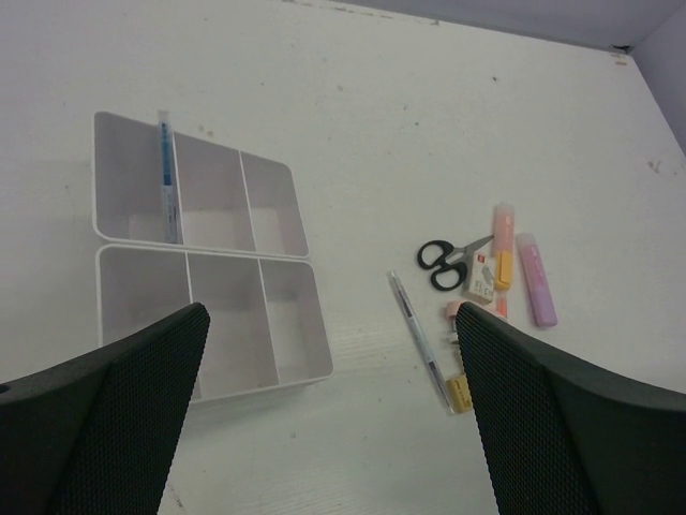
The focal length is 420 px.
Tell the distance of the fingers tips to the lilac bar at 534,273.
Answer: 41.3cm in a straight line.
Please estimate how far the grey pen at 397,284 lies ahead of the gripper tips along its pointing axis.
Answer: Roughly 19.3cm.
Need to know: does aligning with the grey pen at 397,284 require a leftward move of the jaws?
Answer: no
